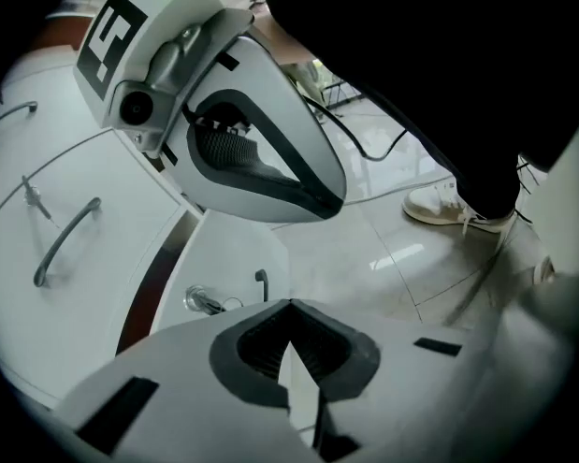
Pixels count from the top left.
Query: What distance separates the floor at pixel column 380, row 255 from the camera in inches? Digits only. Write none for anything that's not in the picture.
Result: 10.7
